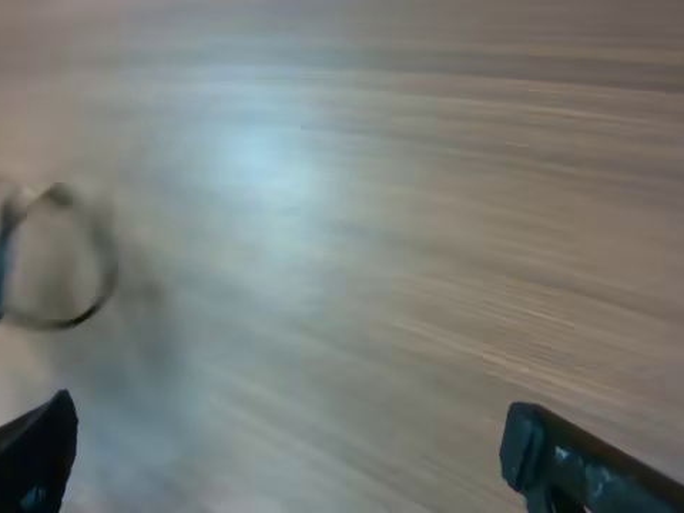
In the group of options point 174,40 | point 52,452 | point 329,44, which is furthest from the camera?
point 174,40

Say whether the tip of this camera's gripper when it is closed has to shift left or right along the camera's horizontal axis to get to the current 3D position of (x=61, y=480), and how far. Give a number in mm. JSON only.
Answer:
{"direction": "left", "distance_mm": 45}

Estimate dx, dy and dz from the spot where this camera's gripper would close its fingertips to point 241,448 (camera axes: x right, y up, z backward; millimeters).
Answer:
(-58, -94, -211)

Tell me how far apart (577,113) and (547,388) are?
0.14 meters

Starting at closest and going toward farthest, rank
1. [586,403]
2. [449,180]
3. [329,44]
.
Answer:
[586,403], [449,180], [329,44]

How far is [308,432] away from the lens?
28.6 cm

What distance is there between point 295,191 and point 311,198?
1.3 centimetres

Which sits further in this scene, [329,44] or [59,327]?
[59,327]

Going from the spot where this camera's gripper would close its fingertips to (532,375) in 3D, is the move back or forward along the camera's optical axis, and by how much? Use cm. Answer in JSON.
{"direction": "forward", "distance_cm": 14.5}

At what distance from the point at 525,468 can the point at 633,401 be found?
0.16 meters

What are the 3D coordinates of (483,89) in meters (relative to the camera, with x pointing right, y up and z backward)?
(0.076, 0.090, -0.256)

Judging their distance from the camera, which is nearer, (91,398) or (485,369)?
(485,369)

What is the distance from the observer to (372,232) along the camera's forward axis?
10.88 inches

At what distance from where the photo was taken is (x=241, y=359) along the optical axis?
30.8cm

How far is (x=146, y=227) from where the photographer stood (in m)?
0.35

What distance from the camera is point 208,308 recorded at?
0.32 meters

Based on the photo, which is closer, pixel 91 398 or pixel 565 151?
pixel 565 151

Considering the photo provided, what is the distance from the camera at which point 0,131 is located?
44.3 cm

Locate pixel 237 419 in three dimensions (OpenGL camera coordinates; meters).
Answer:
(-0.071, -0.111, -0.307)

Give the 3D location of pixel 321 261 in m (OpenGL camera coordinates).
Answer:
(-0.014, -0.003, -0.289)

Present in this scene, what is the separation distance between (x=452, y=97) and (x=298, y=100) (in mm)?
99

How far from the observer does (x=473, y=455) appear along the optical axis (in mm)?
248

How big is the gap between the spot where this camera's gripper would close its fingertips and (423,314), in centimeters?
17.6

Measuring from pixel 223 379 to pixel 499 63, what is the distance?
258mm

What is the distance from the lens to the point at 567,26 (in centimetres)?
24.2

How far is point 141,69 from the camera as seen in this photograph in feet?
1.19

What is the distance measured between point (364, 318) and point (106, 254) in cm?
23.2
